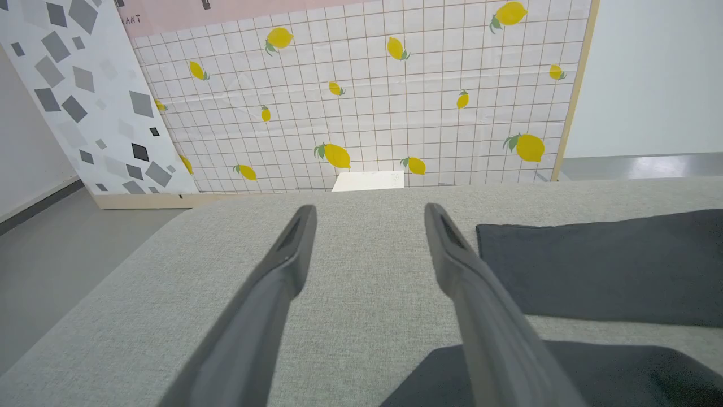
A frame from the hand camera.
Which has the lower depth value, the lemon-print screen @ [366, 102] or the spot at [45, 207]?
The lemon-print screen @ [366, 102]

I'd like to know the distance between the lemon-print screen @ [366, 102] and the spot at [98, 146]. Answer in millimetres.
1057 millimetres

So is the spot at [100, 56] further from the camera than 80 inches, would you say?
No

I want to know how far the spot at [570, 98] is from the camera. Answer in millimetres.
745 millimetres

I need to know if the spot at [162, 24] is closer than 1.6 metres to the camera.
Yes

